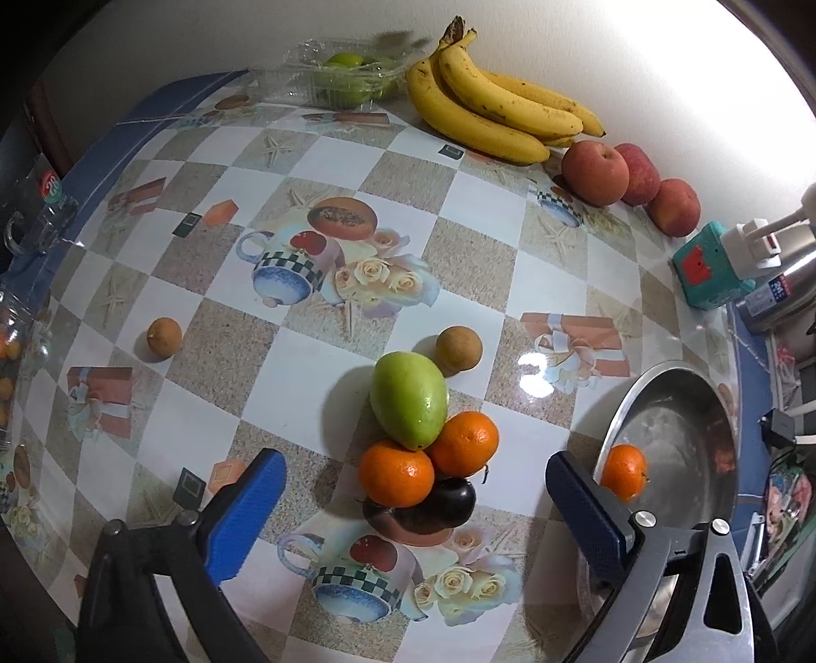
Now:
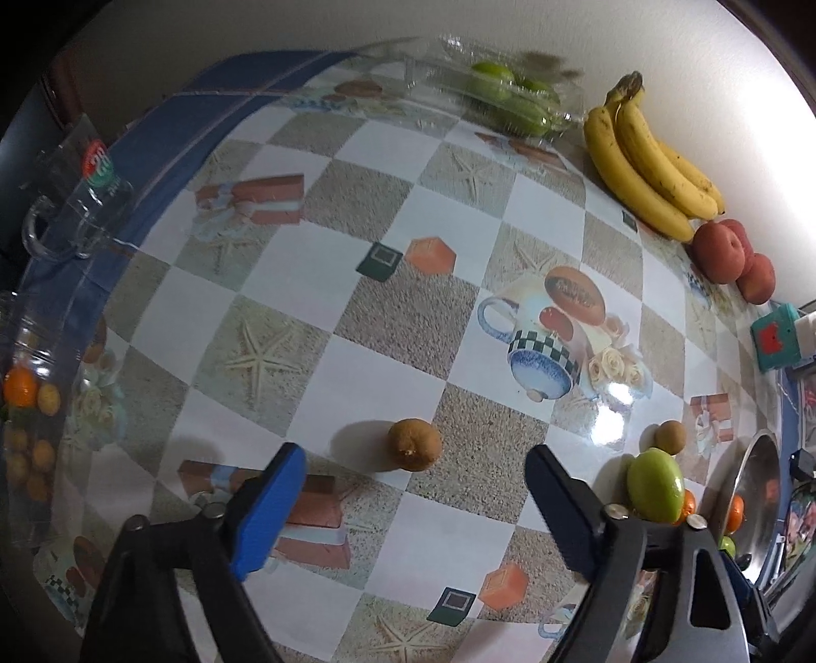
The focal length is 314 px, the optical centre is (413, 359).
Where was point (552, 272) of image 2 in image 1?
[319, 204]
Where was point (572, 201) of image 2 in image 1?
[373, 145]
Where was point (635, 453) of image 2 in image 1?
hidden
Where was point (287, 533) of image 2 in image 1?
[105, 409]
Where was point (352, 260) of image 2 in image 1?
[172, 227]
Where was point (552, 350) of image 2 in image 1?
[295, 263]
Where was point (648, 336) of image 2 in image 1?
[444, 247]
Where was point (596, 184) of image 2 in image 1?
[421, 129]
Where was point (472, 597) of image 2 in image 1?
[203, 485]
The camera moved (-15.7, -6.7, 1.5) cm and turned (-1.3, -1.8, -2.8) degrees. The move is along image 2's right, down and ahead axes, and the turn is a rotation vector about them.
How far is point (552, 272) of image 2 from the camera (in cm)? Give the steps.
In image 1: (319, 204)
Lens distortion: too large to triangulate
Depth ≈ 19.8 cm
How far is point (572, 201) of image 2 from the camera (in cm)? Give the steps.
In image 1: (373, 145)
Lens distortion: too large to triangulate
Depth ≈ 22.1 cm
